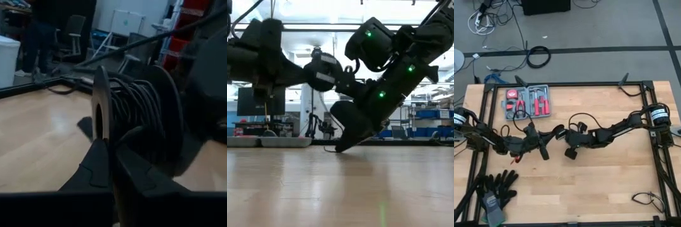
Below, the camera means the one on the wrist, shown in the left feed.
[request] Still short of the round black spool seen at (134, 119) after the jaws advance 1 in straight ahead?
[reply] no
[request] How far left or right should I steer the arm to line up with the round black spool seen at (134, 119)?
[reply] 12 mm to the right
